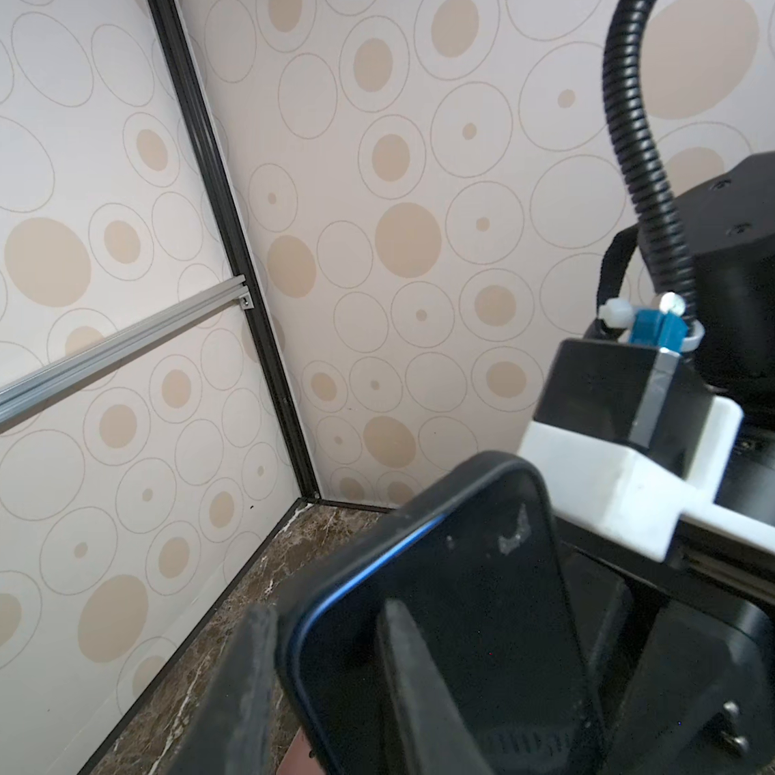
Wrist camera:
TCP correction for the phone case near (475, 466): Right: 0.038 m, up: 0.018 m.
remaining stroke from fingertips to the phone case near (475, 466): 0.027 m.
